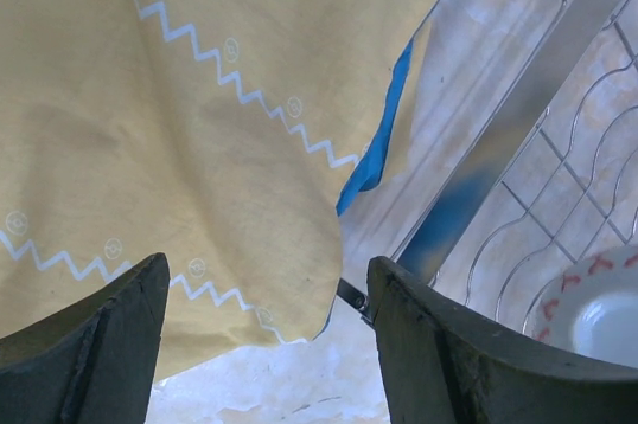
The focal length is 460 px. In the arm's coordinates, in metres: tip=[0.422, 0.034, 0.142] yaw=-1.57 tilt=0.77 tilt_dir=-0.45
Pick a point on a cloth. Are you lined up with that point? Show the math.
Cloth: pixel (110, 95)
Where the gripper would land if lowered vertically: (193, 209)
Error right in the image ≈ -0.039 m
Error up in the image ≈ 0.059 m
Image right, in the arm's axes = (cos(yaw), sin(yaw)) = (cos(-1.57), sin(-1.57)) = (0.001, -1.000)
Image up, in the arm's axes = (-sin(yaw), cos(yaw)) = (1.000, 0.001)
Move = error right × image right + error up × image up = -0.039 × (0.001, -1.000) + 0.059 × (1.000, 0.001) = (0.059, 0.039) m
Target = tip + move = (0.422, 0.034) + (0.059, 0.039) = (0.481, 0.073) m
Distance to move = √(0.059² + 0.039²) = 0.071 m
Lined up (within 0.02 m)? 0.071 ≥ 0.02, so no
